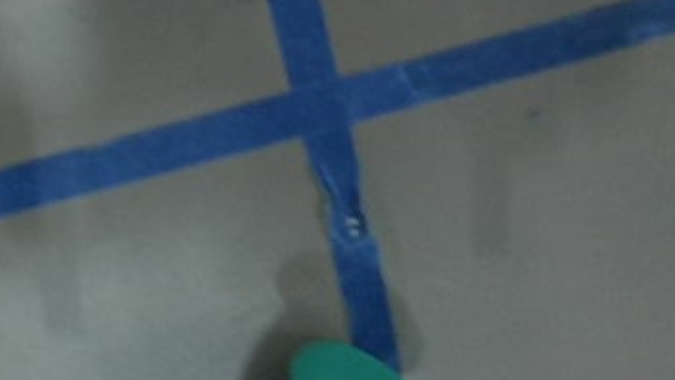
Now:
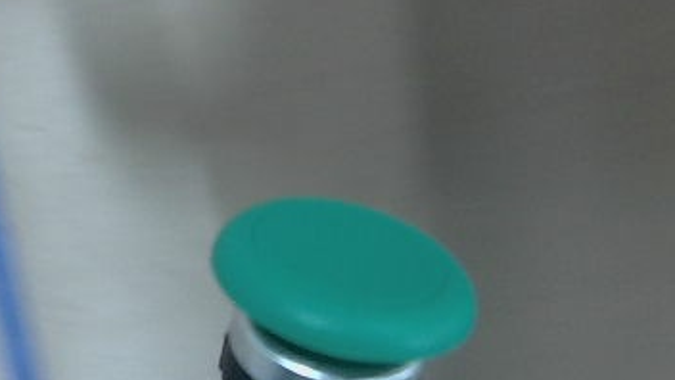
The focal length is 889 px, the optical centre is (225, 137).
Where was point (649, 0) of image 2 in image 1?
out of view
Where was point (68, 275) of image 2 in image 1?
out of view
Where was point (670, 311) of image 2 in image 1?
out of view
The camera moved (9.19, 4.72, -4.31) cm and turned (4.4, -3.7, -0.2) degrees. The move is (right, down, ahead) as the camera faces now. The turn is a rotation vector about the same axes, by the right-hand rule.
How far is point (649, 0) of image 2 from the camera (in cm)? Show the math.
Match in image 1: out of view, so can't triangulate
Depth by eye ≈ 23.2 cm
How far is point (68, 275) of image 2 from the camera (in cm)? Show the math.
Match in image 1: out of view, so can't triangulate
Depth by eye ≈ 24.4 cm
